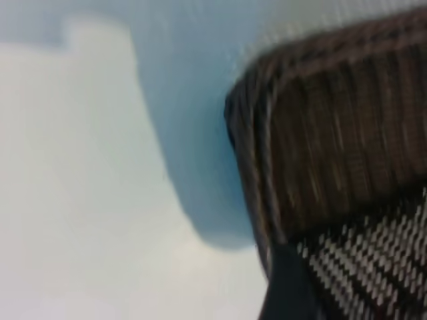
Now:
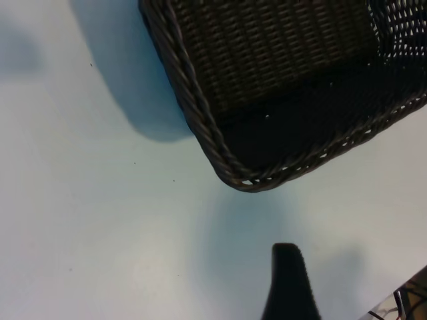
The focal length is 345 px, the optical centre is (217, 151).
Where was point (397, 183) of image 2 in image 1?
out of view
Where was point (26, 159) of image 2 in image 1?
out of view
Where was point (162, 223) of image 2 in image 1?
out of view
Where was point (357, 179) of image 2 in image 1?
out of view
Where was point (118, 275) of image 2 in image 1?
out of view
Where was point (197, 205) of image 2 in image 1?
out of view
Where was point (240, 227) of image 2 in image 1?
out of view
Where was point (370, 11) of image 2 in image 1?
out of view
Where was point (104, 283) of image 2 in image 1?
out of view
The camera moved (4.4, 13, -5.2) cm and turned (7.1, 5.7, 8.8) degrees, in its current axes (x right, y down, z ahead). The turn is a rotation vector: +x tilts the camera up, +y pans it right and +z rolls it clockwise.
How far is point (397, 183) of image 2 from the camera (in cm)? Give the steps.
In image 1: out of view, so can't triangulate
Depth by eye: about 32.8 cm
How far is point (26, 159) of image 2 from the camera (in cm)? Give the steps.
In image 1: out of view, so can't triangulate
Depth by eye: about 20.4 cm
